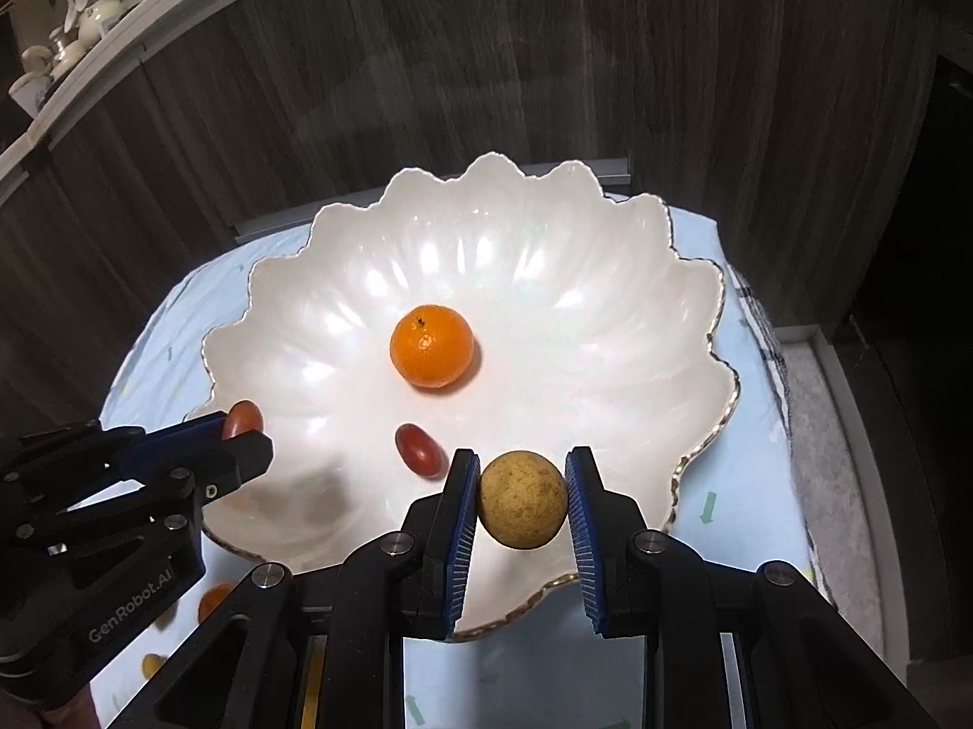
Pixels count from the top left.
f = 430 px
### Does the mandarin at x=430, y=340 fit in 3.1 centimetres of space side to side? (yes/no)
no

### Determine the distance from the mandarin at x=430, y=340 to the small red oval fruit at x=423, y=454. Give it in cm.
5.9

### Please tell me whether the white scalloped plate at x=591, y=321 or the small red oval fruit at x=423, y=454 is farther from the camera.
white scalloped plate

### The yellow-green fruit at x=520, y=483 is how far from the white scalloped plate at x=591, y=321? Give it in cm.
15.9

